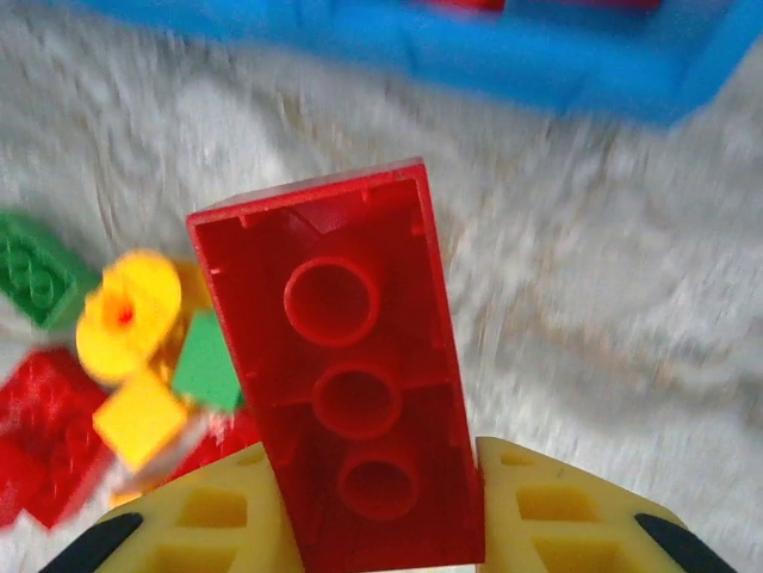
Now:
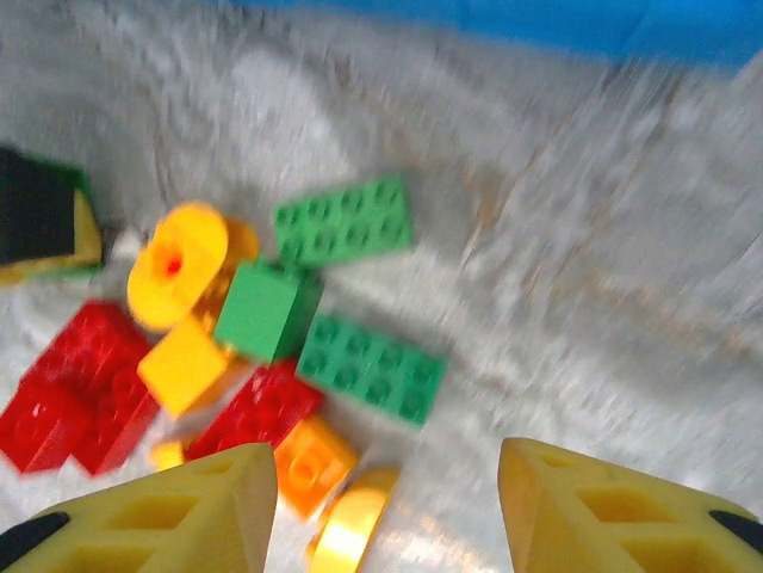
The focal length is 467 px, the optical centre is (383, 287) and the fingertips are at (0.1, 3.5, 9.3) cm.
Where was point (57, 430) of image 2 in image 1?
[9, 486]
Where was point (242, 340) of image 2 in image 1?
[201, 390]
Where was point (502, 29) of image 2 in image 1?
[452, 78]
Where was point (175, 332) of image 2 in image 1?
[131, 383]
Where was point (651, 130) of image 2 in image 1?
[592, 177]
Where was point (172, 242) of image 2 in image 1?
[122, 293]
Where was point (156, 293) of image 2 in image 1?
[108, 344]
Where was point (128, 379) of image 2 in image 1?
[81, 429]
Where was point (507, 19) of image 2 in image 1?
[457, 69]
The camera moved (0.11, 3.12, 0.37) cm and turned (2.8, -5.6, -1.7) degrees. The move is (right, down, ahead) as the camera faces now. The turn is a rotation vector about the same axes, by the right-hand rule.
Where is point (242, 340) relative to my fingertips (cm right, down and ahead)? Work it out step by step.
In image 1: (201, 390)
Lens distortion: small
Corrected for the turn = (201, 390) rotated by (-2.8, 5.6, 1.7) degrees = (247, 406)
Parallax in y = 406 − 340 = 66 px
Pixels from centre = 406 − 287 = 119 px
Depth = (focal length × move down − pixels from centre × move ahead) / parallax = (467 × 3.12 − 119 × 0.37) / 66 = (1457.04 − 44.03) / 66 = 1413.01 / 66 = 21.4 cm
Right of the camera = (x − centre x) × depth / focal length = (242 − 383) × 21.4 / 467 = -6.5 cm
Down from the camera = (y − centre y) × depth / focal length = (340 − 287) × 21.4 / 467 = 2.4 cm
Offset = (right, down, depth) − fingertips = (-6.5, 2.4, 21.4) − (0.1, 3.5, 9.3) = (-6.6, -1.1, 12.1) cm
If I closed now, would that point be between the fingertips? no
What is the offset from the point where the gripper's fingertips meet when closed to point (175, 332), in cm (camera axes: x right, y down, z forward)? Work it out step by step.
In image 1: (131, 383)
Lens distortion: small
Corrected for the turn = (131, 383) rotated by (-2.8, 5.6, 1.7) degrees = (182, 395)
Parallax in y = 395 − 332 = 63 px
Pixels from centre = 395 − 287 = 108 px
Depth = (focal length × move down − pixels from centre × move ahead) / parallax = (467 × 3.12 − 108 × 0.37) / 63 = (1457.04 − 39.96) / 63 = 1417.08 / 63 = 22.5 cm
Right of the camera = (x − centre x) × depth / focal length = (175 − 383) × 22.5 / 467 = -10.0 cm
Down from the camera = (y − centre y) × depth / focal length = (332 − 287) × 22.5 / 467 = 2.2 cm
Offset = (right, down, depth) − fingertips = (-10.0, 2.2, 22.5) − (0.1, 3.5, 9.3) = (-10.1, -1.3, 13.2) cm
If I closed now, would that point be between the fingertips? no
